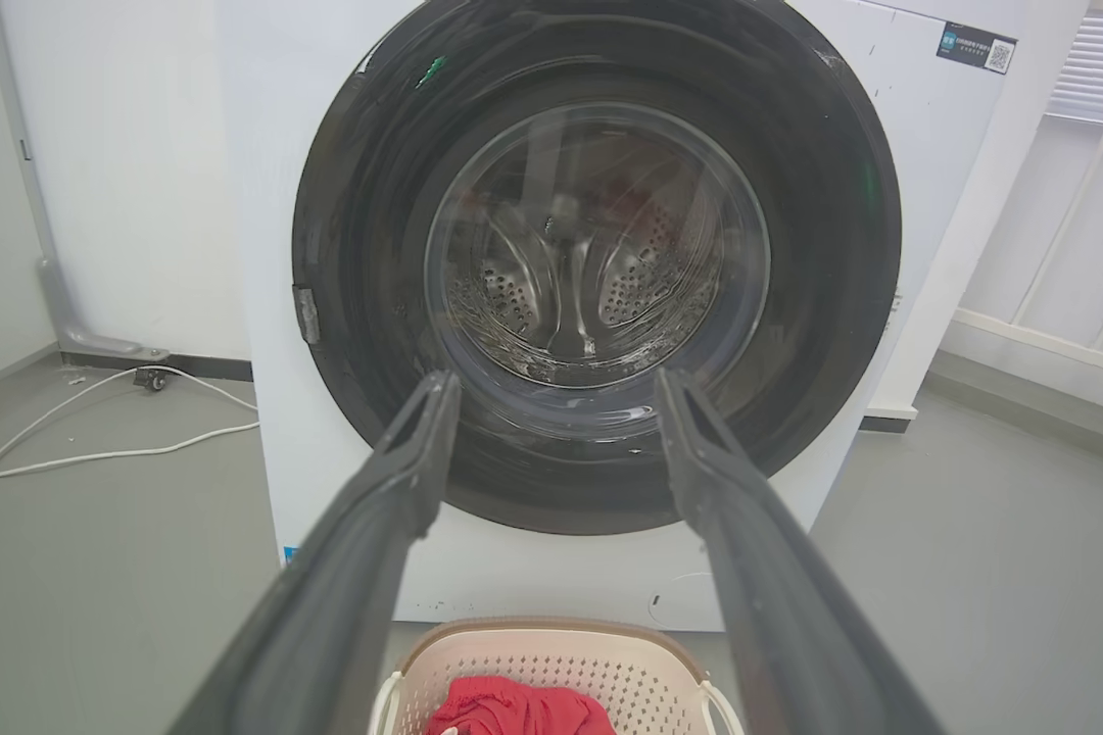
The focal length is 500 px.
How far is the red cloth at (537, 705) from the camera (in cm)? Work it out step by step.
True span ≈ 16.4 cm
Edge pixels: (441, 705), (601, 705)
Span in pixels = 601 − 441 = 160 px
Distance from the camera = focal length × true span / span in pixels = 500 × 16.4 / 160 = 51.2 cm
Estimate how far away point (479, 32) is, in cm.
33.7
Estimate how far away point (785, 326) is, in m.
0.452
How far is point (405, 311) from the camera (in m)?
0.448
